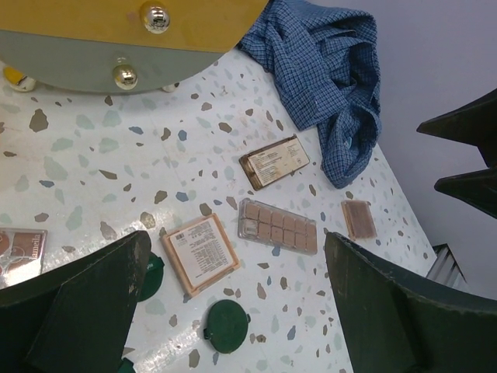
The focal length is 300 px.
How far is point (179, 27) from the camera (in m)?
0.265
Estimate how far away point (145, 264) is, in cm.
14.3
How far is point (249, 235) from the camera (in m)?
0.375
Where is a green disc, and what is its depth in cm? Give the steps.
Location: (227, 329)
Opposite edges: (218, 351), (234, 301)
Span in pixels = √((234 − 218)² + (351 − 301)²) = 52 px
Physical span ≈ 5.3 cm
Distance = focal length × physical span / span in pixels = 300 × 5.3 / 52 = 30.6 cm
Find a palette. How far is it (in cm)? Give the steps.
Location: (266, 224)
Opposite edges: (273, 245), (283, 209)
Span in pixels = √((283 − 273)² + (245 − 209)²) = 37 px
Physical span ≈ 5.3 cm
Distance = focal length × physical span / span in pixels = 300 × 5.3 / 37 = 43.0 cm
